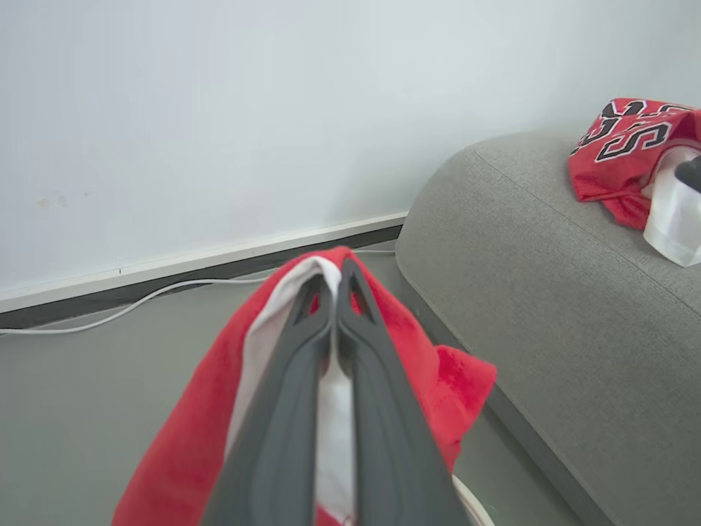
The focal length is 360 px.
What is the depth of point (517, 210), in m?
0.377
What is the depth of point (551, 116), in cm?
73.7
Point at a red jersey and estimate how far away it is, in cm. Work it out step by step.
Position in the image: (640, 142)
Opposite edges: (664, 257), (688, 106)
Span in pixels = sqrt((688 - 664)**2 + (257 - 106)**2) = 153 px
True span ~ 12.4 cm
Depth = focal length * true span / span in pixels = 360 * 12.4 / 153 = 29.2 cm
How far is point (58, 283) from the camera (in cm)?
44.8
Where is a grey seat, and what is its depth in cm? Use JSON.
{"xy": [585, 306], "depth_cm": 32.4}
